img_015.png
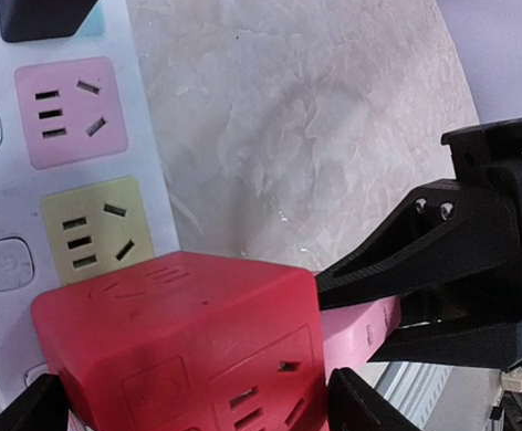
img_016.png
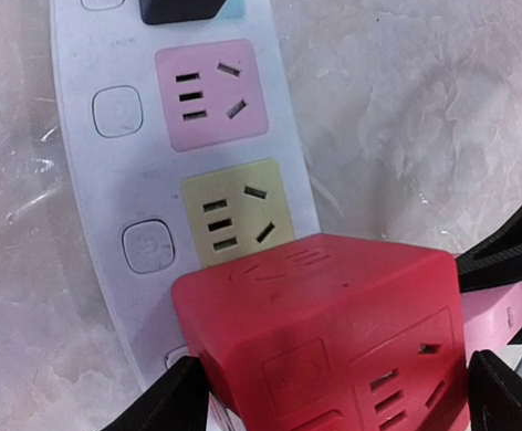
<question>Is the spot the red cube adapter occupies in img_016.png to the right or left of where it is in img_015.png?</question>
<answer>right</answer>
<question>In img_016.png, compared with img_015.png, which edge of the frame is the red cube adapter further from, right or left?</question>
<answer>left</answer>
